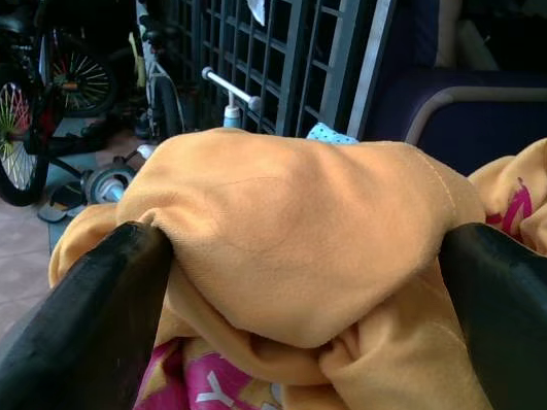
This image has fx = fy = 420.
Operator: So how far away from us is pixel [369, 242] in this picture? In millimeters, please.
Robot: 92 mm.
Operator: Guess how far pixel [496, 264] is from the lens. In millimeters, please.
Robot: 79 mm.
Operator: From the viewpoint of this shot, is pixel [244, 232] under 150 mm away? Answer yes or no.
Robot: Yes.
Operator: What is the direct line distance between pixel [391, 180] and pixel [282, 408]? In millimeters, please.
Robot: 65 mm.
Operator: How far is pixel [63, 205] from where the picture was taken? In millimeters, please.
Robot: 1369 mm.
